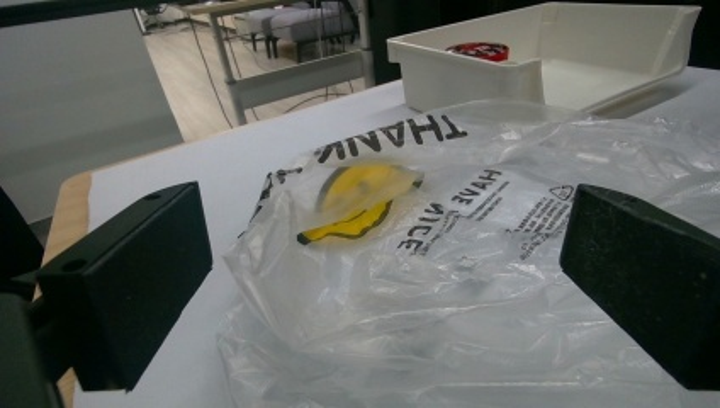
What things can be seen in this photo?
Plastic bag, bin, red round item, table, gripper fingers, grey seating
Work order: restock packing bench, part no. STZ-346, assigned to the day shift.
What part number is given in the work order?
STZ-346
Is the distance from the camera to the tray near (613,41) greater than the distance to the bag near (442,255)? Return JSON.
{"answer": true}
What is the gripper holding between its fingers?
Nothing; the fingers are open
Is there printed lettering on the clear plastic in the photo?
Yes, there is printed lettering on it.
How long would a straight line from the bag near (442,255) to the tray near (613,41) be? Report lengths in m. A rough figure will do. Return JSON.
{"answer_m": 0.46}
